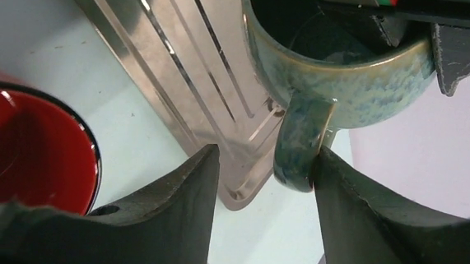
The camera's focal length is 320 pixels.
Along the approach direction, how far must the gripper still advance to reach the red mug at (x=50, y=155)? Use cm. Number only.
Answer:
0.9
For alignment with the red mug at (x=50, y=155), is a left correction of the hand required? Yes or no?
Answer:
yes
